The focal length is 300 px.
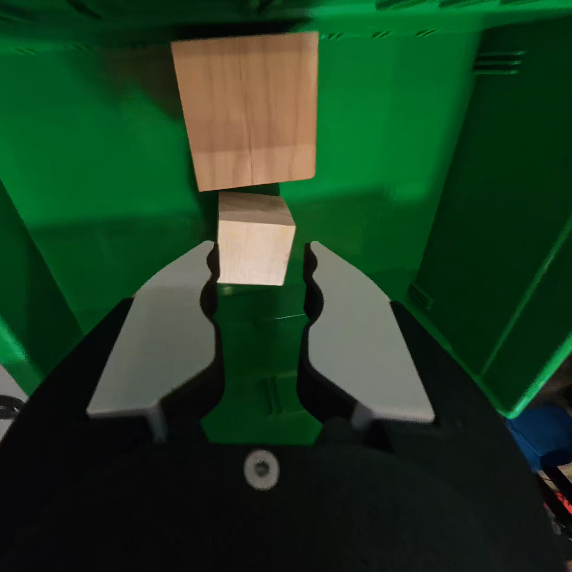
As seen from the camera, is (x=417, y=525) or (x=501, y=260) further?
(x=501, y=260)

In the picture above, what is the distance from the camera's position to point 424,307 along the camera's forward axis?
0.817ft

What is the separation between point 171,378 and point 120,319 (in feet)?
0.09

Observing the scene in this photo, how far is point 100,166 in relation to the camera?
0.485ft

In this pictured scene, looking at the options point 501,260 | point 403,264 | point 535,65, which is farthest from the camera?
point 403,264

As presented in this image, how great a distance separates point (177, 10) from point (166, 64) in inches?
2.39

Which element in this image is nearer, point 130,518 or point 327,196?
point 130,518

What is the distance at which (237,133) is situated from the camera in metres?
0.11

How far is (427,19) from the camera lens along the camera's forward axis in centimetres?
11.7

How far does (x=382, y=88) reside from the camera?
15.9 cm

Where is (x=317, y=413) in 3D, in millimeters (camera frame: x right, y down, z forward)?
(7, 32, 79)

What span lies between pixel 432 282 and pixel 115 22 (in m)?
0.24

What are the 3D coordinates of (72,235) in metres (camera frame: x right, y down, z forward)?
(-0.128, -0.030, 0.167)

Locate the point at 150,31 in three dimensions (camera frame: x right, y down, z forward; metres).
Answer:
(-0.049, -0.091, 0.097)

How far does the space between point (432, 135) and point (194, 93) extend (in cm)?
14.8

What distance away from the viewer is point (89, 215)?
0.533ft

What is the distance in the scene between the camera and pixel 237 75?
10.0 cm

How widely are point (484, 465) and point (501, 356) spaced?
16.8 cm

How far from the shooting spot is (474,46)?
156 millimetres

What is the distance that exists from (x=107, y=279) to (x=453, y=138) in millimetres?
238

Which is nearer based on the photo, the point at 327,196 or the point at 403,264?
the point at 327,196

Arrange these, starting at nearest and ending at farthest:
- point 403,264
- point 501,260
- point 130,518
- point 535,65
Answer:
point 130,518 → point 535,65 → point 501,260 → point 403,264

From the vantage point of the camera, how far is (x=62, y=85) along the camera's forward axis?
0.12m
